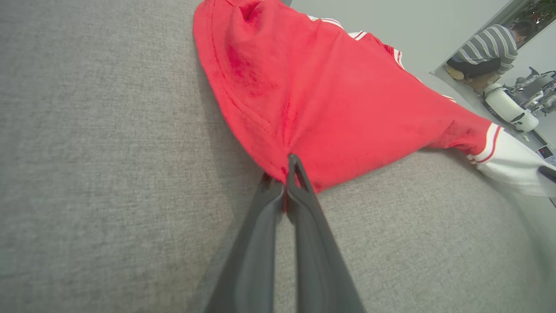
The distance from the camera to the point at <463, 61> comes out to 208.7 cm.
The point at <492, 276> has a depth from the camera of 17.1 cm.
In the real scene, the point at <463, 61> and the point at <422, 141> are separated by 272.3 cm, point to point.
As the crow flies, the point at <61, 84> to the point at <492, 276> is 34.0 cm.
